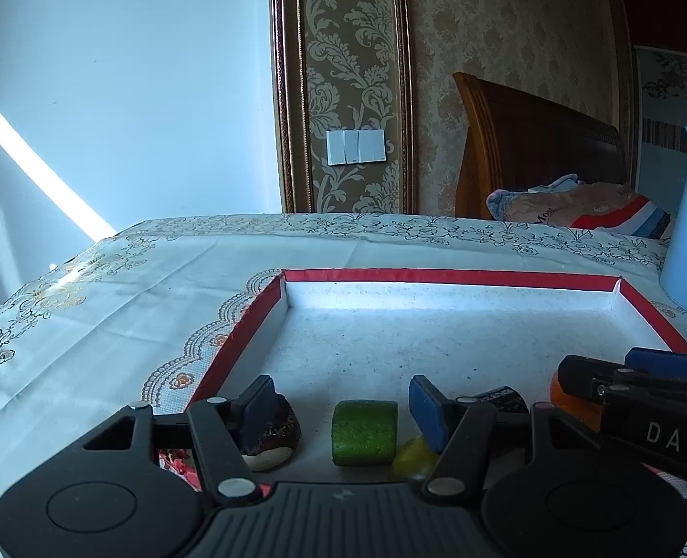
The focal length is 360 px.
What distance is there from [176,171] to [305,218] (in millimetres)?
405

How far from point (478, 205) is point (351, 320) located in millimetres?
982

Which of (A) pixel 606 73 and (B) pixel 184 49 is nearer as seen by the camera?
(B) pixel 184 49

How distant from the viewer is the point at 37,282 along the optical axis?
0.40 meters

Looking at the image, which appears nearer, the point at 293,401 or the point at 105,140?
the point at 293,401

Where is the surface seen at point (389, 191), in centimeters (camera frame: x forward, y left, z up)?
(99.8, -13.1, 25.2)

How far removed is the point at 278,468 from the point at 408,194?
0.97 meters

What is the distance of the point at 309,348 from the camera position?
25.4 cm

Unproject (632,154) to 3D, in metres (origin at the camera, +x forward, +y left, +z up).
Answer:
(2.107, -2.395, 1.075)

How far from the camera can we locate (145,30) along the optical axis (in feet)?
1.92

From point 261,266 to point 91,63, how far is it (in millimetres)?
708

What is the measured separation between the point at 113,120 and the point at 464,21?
1.16m

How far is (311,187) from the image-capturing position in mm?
875

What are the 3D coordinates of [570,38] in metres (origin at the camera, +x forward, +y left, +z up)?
(1.322, -1.239, 1.338)

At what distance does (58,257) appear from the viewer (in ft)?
2.19

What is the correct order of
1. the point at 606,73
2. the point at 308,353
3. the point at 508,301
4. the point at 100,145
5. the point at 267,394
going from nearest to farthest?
1. the point at 267,394
2. the point at 308,353
3. the point at 508,301
4. the point at 100,145
5. the point at 606,73

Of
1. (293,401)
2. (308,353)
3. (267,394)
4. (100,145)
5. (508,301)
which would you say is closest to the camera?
(267,394)

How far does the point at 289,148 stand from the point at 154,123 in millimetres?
330

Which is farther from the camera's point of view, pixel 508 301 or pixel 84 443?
pixel 508 301

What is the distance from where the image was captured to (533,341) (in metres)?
0.24

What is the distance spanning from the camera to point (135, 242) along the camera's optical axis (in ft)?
1.71

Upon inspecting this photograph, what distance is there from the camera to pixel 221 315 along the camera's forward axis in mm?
303

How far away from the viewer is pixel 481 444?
71 millimetres
